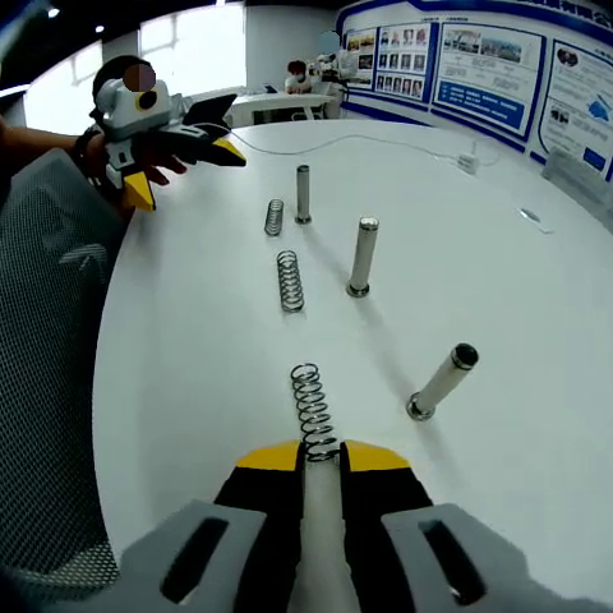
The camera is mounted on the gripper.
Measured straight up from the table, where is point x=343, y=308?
0.0 cm.
